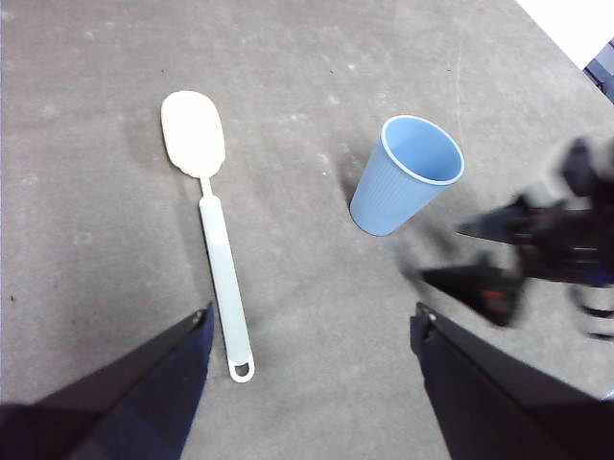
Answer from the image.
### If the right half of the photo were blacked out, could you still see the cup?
no

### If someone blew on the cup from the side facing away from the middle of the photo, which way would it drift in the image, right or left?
left

